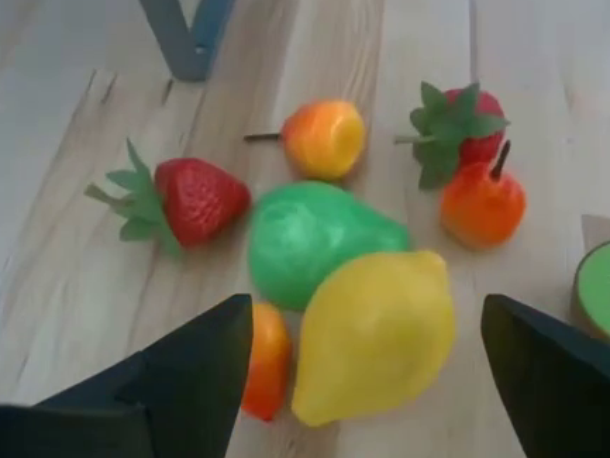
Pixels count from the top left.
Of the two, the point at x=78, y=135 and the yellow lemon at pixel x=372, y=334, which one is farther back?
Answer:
The point at x=78, y=135
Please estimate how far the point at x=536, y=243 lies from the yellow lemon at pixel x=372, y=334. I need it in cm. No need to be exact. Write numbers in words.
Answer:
Nine centimetres
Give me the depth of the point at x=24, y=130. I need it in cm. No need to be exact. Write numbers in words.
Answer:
Twenty centimetres
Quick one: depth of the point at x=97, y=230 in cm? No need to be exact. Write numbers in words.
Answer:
Eighteen centimetres
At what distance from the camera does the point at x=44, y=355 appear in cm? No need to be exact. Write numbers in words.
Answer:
Sixteen centimetres
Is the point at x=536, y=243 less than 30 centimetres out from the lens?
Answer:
Yes
